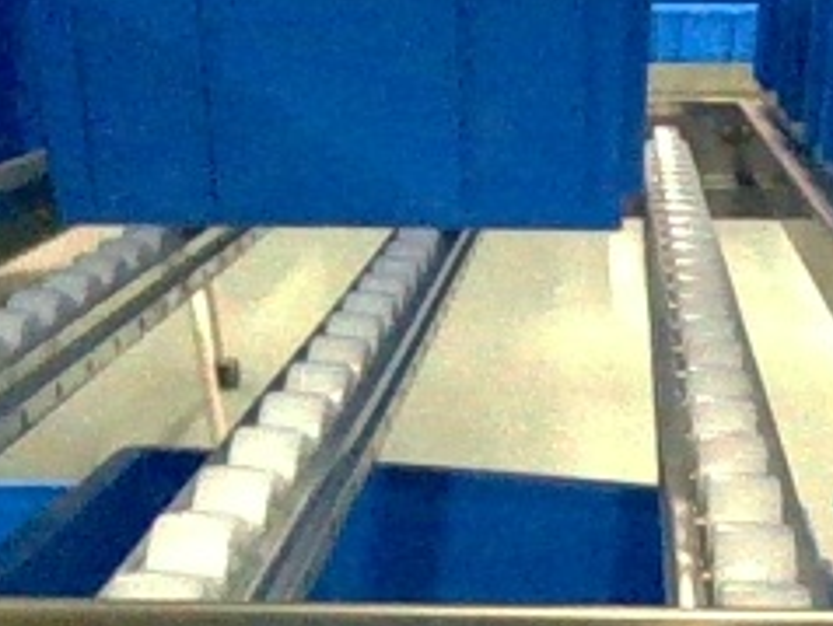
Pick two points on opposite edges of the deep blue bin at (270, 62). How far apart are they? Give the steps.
Physical size ≈ 32.5 cm
Endpoints: (22, 62), (645, 62)
Apparent size = 645 - 22 = 623 px
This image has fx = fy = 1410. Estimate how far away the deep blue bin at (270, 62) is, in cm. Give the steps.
Distance from the camera = focal length · physical size / apparent size = 1410 · 32.5 / 623 = 73.6 cm
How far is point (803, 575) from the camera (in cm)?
36.9
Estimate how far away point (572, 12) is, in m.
0.712
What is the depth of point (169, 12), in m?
0.713
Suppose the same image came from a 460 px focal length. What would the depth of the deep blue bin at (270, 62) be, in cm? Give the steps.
Distance from the camera = focal length · physical size / apparent size = 460 · 32.5 / 623 = 24.0 cm
